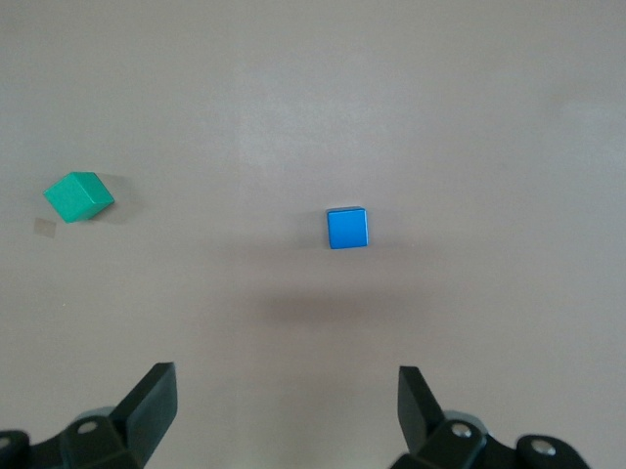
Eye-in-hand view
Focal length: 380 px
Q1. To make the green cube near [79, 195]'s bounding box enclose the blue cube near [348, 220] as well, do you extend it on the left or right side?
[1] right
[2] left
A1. 1

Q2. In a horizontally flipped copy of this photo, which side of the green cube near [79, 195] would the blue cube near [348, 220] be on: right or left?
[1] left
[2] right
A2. 1

